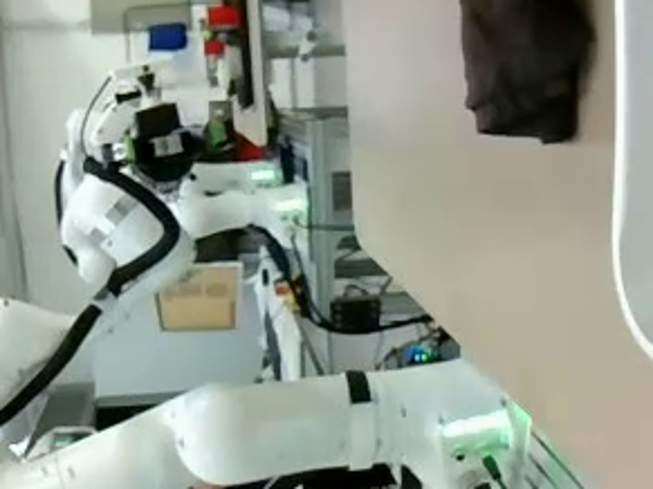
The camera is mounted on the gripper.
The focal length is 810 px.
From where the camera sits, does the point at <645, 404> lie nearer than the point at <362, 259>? yes
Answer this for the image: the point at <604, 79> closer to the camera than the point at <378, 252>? yes
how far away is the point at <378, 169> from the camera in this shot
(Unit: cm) 96.2
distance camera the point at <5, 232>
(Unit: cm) 552.0
